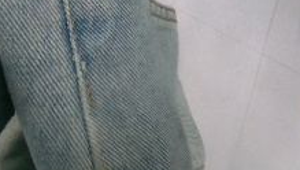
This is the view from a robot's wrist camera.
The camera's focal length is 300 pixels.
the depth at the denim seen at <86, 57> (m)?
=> 0.087
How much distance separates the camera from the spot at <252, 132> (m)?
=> 0.233
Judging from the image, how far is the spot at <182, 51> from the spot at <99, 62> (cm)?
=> 16.6
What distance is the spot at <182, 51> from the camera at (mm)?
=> 247
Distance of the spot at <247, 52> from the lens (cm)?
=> 26.5
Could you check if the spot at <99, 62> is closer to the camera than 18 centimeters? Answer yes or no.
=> yes
